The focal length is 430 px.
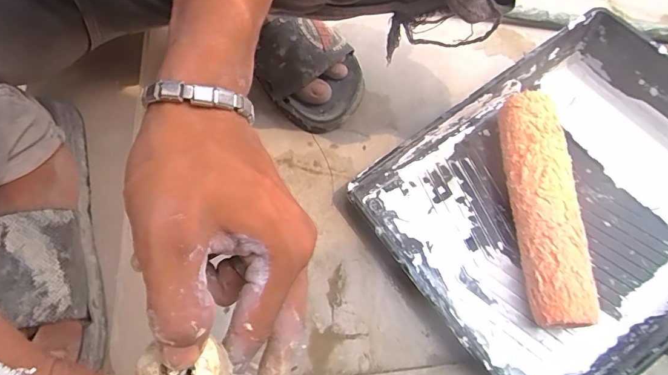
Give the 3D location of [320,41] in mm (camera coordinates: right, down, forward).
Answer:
(-16, -173, 507)

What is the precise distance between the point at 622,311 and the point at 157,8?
1.581 ft

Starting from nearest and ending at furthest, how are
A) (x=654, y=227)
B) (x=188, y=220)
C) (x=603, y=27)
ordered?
(x=188, y=220), (x=654, y=227), (x=603, y=27)

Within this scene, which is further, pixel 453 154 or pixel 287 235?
pixel 453 154

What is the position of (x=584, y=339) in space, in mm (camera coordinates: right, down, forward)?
(228, 139, 389)

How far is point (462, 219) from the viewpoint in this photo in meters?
0.441

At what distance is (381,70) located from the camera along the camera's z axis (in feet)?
1.792

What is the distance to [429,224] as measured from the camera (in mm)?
439

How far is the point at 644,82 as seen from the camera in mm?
485

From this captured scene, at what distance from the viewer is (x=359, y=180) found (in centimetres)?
43.6

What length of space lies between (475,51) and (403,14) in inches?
10.74

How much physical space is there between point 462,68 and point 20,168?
0.480m

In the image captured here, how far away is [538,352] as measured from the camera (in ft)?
1.265

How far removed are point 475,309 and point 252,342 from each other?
27.6cm

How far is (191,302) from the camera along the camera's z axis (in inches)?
6.22

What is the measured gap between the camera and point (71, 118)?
40.5 cm

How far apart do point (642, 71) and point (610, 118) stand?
62 millimetres

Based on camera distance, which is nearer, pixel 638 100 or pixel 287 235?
pixel 287 235

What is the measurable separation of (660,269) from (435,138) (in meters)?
0.250

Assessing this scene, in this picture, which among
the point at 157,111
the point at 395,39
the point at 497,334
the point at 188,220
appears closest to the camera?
the point at 188,220

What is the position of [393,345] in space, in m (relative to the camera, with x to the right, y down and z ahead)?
(0.058, 0.152, 0.412)

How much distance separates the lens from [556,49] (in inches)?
19.42

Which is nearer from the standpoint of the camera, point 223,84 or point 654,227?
point 223,84
